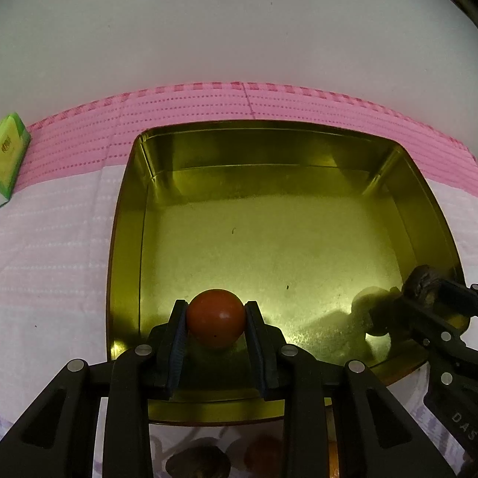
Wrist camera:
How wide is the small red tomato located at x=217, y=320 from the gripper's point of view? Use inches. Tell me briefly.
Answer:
About 1.1in across.
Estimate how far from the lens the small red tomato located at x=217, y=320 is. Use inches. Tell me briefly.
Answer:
I'd say 3.9in.
